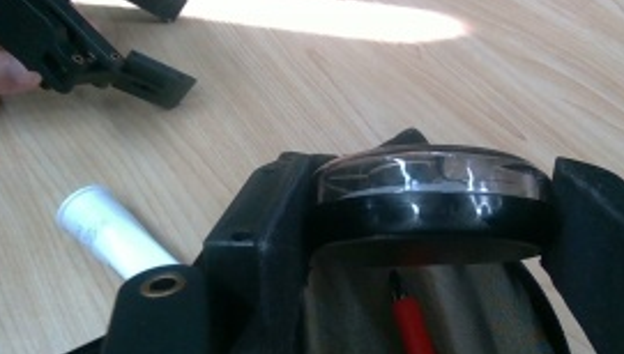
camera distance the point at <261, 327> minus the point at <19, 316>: -6.4 inches
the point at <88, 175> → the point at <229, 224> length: 9.2 inches
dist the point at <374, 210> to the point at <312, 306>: 5.9 inches
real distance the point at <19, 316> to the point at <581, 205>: 9.4 inches
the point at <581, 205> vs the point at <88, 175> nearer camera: The point at <581, 205>
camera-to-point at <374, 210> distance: 3.4 inches
